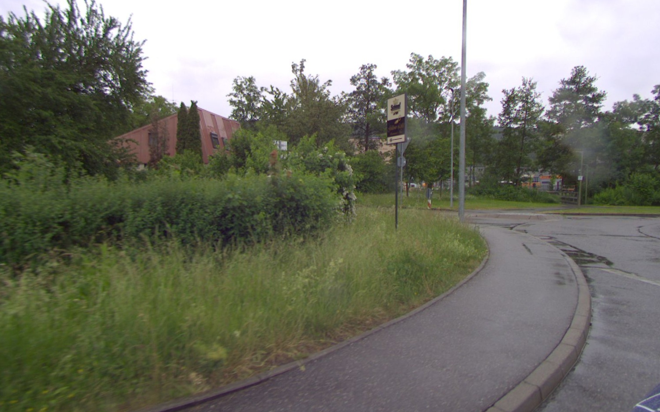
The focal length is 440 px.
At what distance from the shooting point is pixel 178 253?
546cm

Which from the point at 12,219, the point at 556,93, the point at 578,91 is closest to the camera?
the point at 12,219

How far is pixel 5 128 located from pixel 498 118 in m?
47.1

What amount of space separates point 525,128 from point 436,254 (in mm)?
47266

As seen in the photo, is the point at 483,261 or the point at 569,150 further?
the point at 569,150

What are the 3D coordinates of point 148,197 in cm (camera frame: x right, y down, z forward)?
(-223, -9, 523)

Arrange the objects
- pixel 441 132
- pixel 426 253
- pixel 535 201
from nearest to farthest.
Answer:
pixel 426 253 → pixel 535 201 → pixel 441 132

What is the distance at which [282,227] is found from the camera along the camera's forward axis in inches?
260

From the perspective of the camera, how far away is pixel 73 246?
454cm

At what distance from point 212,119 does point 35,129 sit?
26.9 meters

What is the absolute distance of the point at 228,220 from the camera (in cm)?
590

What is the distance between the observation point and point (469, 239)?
860 cm

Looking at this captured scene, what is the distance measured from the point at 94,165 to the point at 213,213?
42.2 feet

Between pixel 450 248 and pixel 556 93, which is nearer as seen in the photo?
pixel 450 248

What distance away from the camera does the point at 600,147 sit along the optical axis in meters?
48.9

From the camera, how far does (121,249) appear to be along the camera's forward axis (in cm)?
480

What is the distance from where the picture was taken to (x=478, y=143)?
5528 centimetres

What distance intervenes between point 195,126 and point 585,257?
29308mm

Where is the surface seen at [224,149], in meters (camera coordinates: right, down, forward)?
(-3.45, -1.76, 14.01)

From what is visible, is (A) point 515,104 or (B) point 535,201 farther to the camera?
(A) point 515,104

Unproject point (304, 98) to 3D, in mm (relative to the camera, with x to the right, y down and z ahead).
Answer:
(-949, -3741, 15692)

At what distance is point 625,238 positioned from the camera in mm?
11640

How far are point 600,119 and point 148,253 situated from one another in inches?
2461
